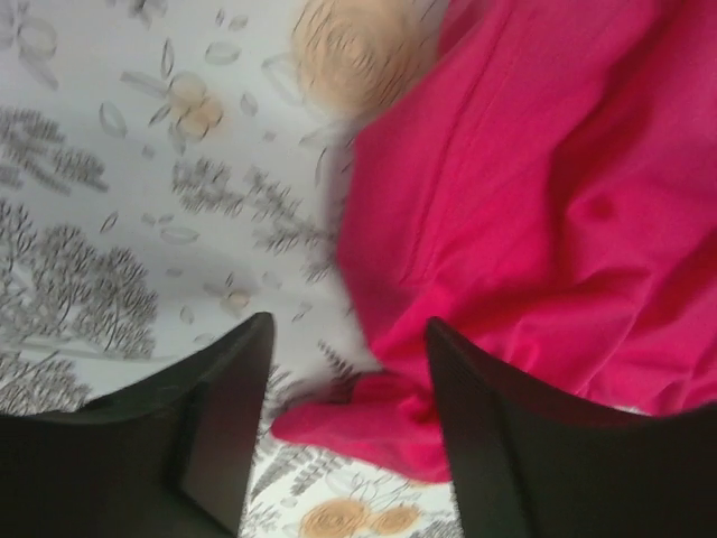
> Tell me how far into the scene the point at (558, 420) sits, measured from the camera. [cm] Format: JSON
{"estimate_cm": 6}
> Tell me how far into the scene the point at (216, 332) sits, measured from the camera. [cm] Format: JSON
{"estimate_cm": 17}
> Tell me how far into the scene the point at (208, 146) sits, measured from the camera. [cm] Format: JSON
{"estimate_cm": 13}
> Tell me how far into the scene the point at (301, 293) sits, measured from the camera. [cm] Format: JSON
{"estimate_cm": 17}
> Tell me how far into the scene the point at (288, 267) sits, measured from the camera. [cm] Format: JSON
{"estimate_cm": 16}
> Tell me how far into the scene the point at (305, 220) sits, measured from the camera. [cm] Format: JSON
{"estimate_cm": 15}
